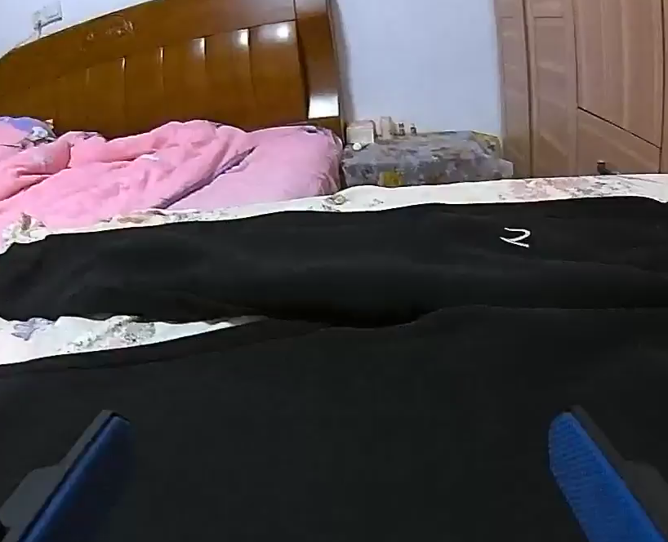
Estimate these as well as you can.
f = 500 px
Taking depth into account, what's the distance between the spot at pixel (354, 535) and the spot at pixel (88, 186)?
A) 3668 millimeters
B) 1122 millimeters
C) 2029 millimeters
Answer: B) 1122 millimeters
Which one is deeper in the image, the spot at pixel (159, 361) or the spot at pixel (354, 535)?
A) the spot at pixel (159, 361)
B) the spot at pixel (354, 535)
Answer: A) the spot at pixel (159, 361)
Please report the distance between the lens and the spot at pixel (515, 463).
A) 237 millimeters
B) 159 millimeters
Answer: A) 237 millimeters
Distance of the spot at pixel (228, 93) from the lens?
A) 1708 millimeters
B) 12848 millimeters
C) 6557 millimeters
D) 3347 millimeters
Answer: A) 1708 millimeters
Taking the spot at pixel (88, 186) as the closer one, how much farther is the spot at pixel (349, 56)?
A) 381 millimeters
B) 686 millimeters
Answer: B) 686 millimeters
